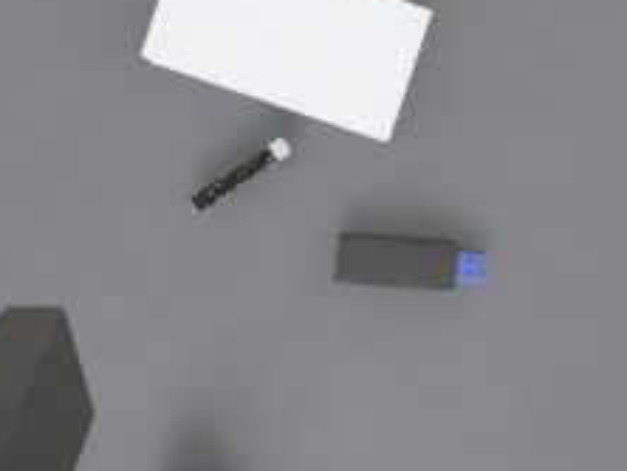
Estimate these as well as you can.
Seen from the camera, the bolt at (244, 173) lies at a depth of 0.238 metres.
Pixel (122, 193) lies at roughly 0.243 metres from the camera.
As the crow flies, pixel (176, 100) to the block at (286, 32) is 0.036 metres.
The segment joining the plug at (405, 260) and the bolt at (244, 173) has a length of 0.046 metres.
